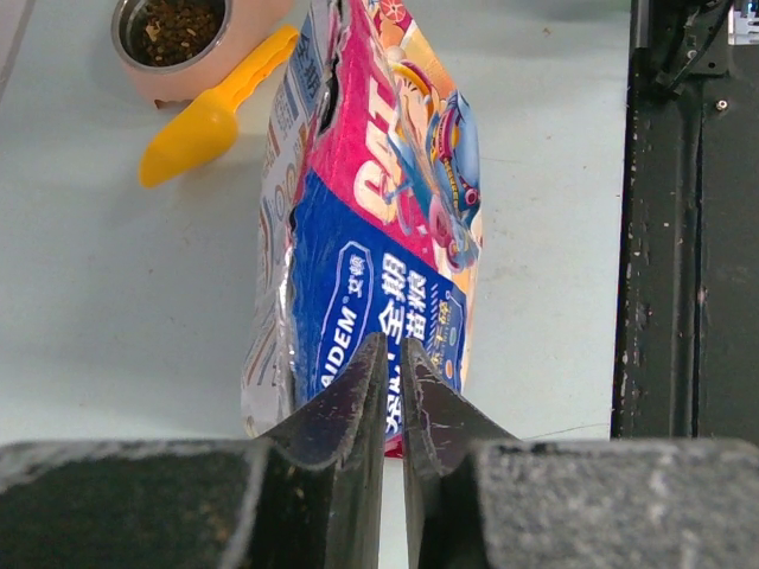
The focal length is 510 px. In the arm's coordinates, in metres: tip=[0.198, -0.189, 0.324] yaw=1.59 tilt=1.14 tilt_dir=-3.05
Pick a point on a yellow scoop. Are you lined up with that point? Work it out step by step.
Yellow scoop: at (198, 135)
Spot straight below the gripper: (446, 392)
Offset right in the picture ~ -0.234 m
Offset up in the picture ~ 0.246 m
Picture right, in the arm's axes = (cos(yaw), sin(yaw)) = (cos(1.59), sin(1.59)) = (-0.019, 1.000)
Picture up, in the arm's axes = (-sin(yaw), cos(yaw)) = (-1.000, -0.019)
Move = offset right * picture right + offset up * picture up = -0.234 * (-0.019, 1.000) + 0.246 * (-1.000, -0.019) = (-0.242, -0.239) m
New position = tip + move = (0.198, -0.189) + (-0.242, -0.239) = (-0.044, -0.428) m
Distance to move = sqrt((-0.242)**2 + (-0.239)**2) = 0.340 m
Lined up (within 0.02 m)? 0.340 >= 0.02, so no
